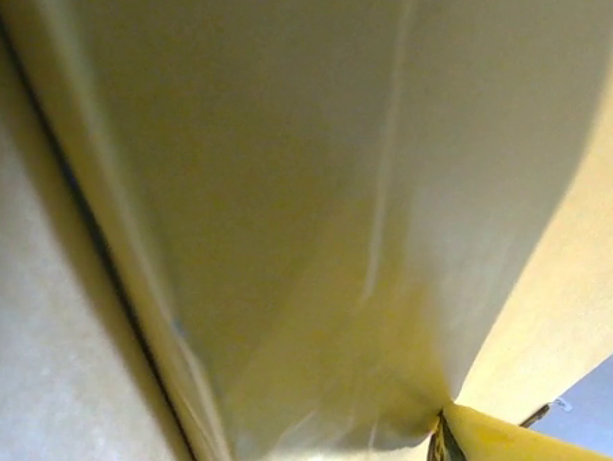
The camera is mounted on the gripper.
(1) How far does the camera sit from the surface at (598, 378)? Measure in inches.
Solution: About 7.9 inches.
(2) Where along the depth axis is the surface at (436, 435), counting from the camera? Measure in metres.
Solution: The surface at (436, 435) sits about 0.090 metres away.
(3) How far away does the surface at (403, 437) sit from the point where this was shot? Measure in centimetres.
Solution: Roughly 10.1 centimetres from the viewpoint.
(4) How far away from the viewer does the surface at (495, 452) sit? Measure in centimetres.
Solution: Around 7.3 centimetres.
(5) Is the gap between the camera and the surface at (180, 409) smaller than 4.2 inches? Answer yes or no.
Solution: Yes.
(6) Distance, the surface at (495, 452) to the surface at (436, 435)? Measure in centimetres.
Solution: I'd say 1.7 centimetres.
